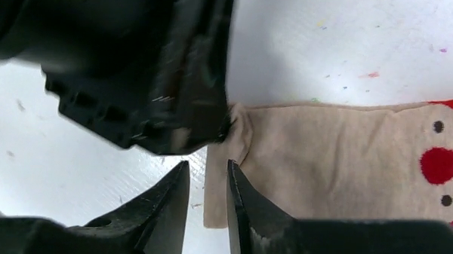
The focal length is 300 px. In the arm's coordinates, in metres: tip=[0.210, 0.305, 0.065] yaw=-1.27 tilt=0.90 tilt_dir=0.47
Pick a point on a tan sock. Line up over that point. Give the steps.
Tan sock: at (326, 161)
Where the gripper would land: (224, 162)
Gap right in the image ≈ 0.063 m
Gap up in the image ≈ 0.001 m
Image right, in the arm's axes = (cos(yaw), sin(yaw)) = (cos(-1.27), sin(-1.27)) = (0.296, -0.955)
Image up, in the arm's axes = (-sin(yaw), cos(yaw)) = (0.955, 0.296)
Move = gap right × image right + gap up × image up = 0.063 × (0.296, -0.955) + 0.001 × (0.955, 0.296) = (0.020, -0.060) m
Target = tip + move = (0.210, 0.305) + (0.020, -0.060) = (0.230, 0.245) m
Length of the move = √(0.020² + (-0.060)²) = 0.063 m
Lined up to begin with (within 0.02 m)? 0.063 ≥ 0.02, so no
